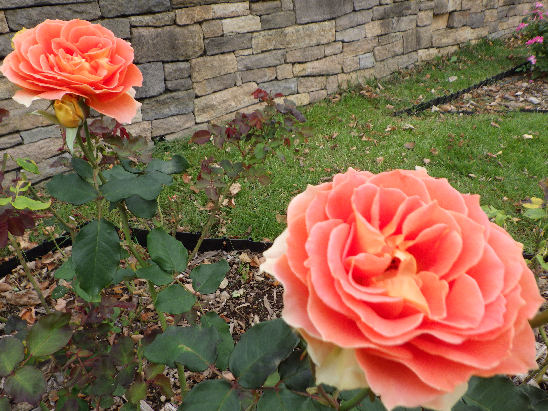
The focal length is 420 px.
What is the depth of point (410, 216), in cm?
24.1
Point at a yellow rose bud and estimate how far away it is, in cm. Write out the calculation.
Location: (69, 111)
Endpoints: (62, 97), (77, 126)
Apparent size = √((77 - 62)² + (126 - 97)²) = 33 px
Actual size ≈ 2.6 cm
Depth = focal length · actual size / apparent size = 420 · 2.6 / 33 = 33.1 cm
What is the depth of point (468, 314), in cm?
21.8
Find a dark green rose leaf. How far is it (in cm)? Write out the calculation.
Location: (96, 255)
Endpoints: (90, 297), (101, 218)
Apparent size = √((101 - 90)² + (297 - 218)²) = 80 px
Actual size ≈ 6.7 cm
Depth = focal length · actual size / apparent size = 420 · 6.7 / 80 = 35.2 cm
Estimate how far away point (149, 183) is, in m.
0.37
